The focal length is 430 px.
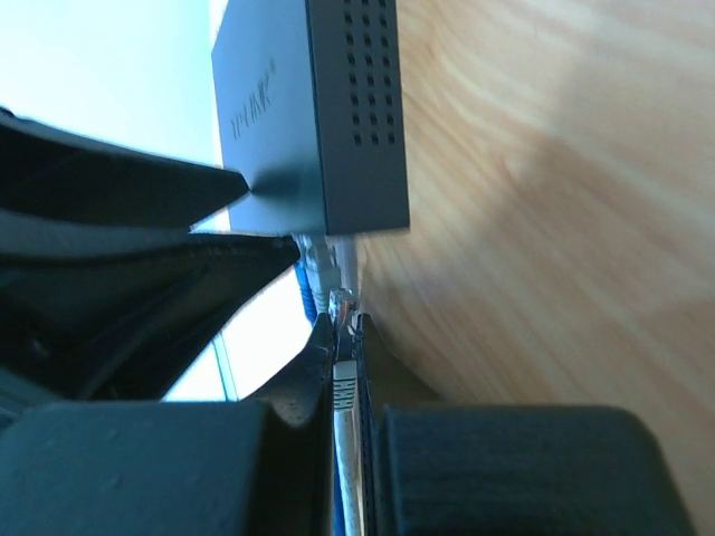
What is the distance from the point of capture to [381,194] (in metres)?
0.12

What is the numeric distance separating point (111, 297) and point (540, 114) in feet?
0.37

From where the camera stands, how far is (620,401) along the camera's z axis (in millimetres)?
69

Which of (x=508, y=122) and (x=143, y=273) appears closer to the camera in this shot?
(x=508, y=122)

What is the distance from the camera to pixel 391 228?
0.12 metres

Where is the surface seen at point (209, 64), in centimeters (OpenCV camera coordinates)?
(-14.6, -20.6, 43.8)

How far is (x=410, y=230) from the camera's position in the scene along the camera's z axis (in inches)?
4.74

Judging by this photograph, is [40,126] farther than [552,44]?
Yes

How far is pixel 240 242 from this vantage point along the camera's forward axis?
0.14 meters

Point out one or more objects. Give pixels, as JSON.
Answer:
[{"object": "blue cable", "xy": [302, 285]}, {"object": "grey plug", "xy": [345, 386]}]

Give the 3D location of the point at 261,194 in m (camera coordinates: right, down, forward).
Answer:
(-0.035, -0.028, 0.169)

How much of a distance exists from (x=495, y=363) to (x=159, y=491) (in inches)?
3.12

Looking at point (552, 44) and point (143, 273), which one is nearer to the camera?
point (552, 44)

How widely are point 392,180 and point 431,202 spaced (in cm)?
1.3

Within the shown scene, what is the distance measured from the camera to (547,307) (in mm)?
80

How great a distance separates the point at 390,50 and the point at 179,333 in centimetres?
10.7

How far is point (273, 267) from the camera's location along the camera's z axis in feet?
0.49

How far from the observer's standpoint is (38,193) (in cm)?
14.2
